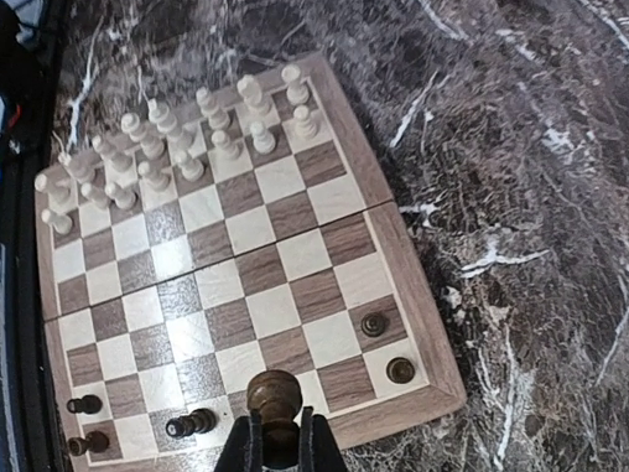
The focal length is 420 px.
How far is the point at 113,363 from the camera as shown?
0.275 m

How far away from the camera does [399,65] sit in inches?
13.52

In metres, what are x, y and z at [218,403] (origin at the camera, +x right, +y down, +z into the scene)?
(-0.061, 0.111, 0.260)

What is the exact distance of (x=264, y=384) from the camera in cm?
11.9

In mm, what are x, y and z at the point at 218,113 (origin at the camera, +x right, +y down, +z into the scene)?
(-74, -96, 316)

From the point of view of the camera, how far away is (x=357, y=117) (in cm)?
33.4

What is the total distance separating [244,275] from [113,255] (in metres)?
0.108

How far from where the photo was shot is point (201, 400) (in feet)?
0.859

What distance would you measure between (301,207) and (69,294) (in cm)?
19.5

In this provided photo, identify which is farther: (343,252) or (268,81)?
(268,81)

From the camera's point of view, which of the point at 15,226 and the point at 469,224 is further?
the point at 15,226

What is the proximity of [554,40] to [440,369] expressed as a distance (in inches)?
12.48

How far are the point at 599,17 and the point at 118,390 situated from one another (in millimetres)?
556

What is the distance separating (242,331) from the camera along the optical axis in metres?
0.272

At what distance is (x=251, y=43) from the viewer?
37.1 cm

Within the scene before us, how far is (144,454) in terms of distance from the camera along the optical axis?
0.255 meters

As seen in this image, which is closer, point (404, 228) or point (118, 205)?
point (404, 228)

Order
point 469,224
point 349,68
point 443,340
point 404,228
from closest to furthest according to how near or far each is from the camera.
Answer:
point 443,340 < point 404,228 < point 469,224 < point 349,68

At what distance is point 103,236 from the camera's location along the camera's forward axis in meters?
0.305

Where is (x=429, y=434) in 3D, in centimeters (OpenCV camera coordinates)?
(7.9, 13.4, 26.1)

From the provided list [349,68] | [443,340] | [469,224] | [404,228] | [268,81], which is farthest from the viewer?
[349,68]

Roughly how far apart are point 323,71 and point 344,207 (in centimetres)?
11.8

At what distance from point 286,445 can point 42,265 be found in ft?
1.035
